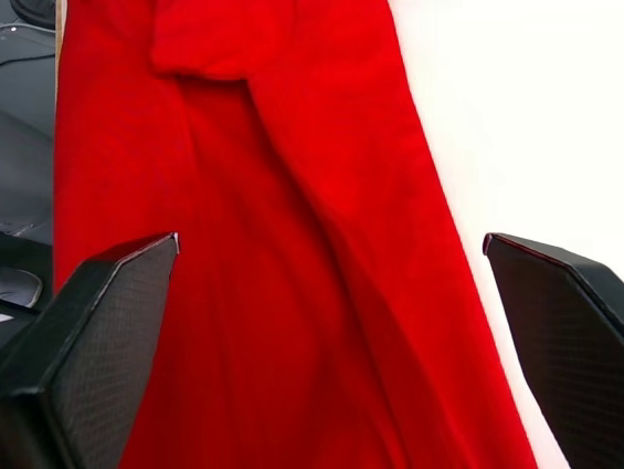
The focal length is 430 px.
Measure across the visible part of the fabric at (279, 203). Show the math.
True size ≈ 16.1 cm
Opposite edges: (56, 203), (445, 203)
Size in the image = 445 - 56 = 389 px
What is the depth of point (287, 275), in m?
0.174
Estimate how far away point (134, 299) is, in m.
0.076
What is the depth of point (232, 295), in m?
0.169
